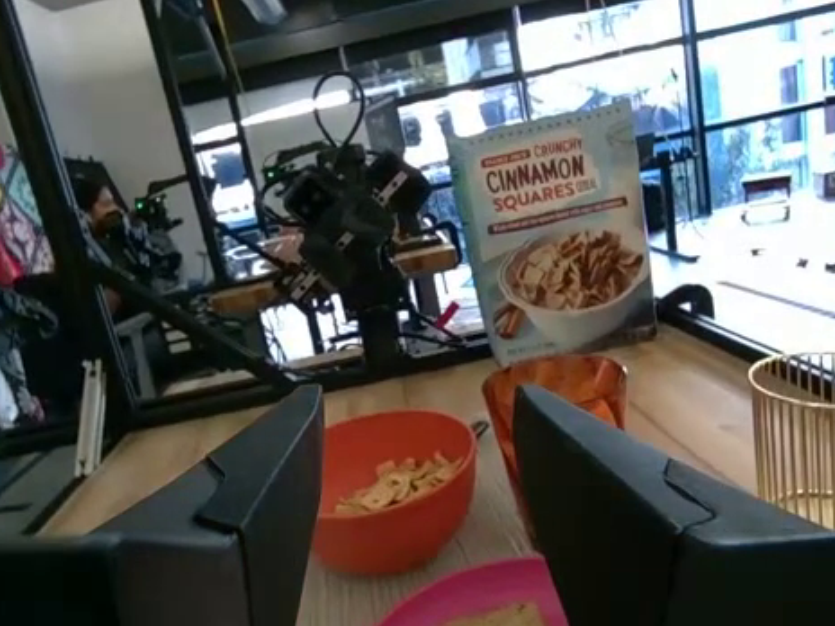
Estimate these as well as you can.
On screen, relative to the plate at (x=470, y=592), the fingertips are higher.
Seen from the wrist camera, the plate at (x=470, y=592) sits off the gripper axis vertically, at 21.1 centimeters down.
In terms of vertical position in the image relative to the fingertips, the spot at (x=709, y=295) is further up.
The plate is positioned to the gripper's right.
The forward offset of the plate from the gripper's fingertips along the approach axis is 16.5 centimeters.
